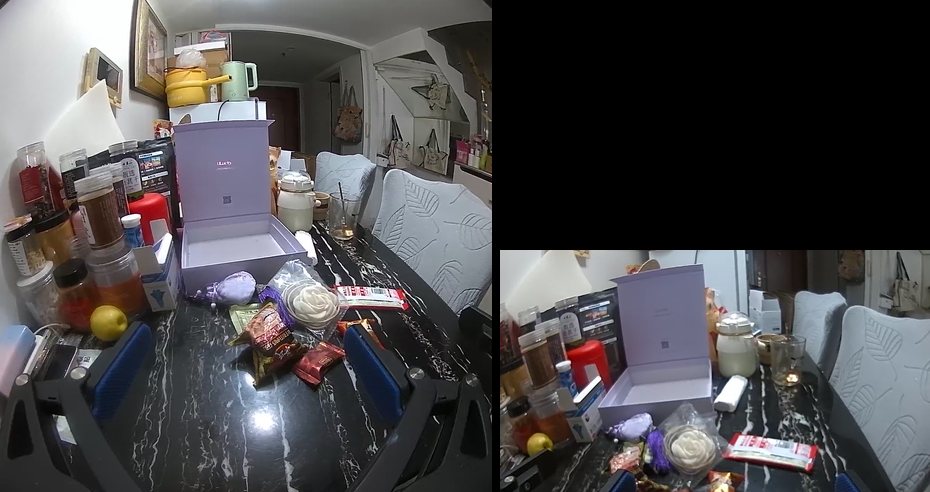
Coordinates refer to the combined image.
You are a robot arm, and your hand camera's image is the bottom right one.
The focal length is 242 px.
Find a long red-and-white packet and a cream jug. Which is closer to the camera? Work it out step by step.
Long red-and-white packet: at (772, 452), depth: about 35.6 cm
Cream jug: at (737, 347), depth: about 56.3 cm
Comparison: 35.6 < 56.3
Closer: long red-and-white packet
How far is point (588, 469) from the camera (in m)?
0.337
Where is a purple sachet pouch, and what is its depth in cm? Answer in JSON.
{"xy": [635, 428], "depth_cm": 37.6}
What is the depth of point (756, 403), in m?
0.505
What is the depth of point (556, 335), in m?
0.375
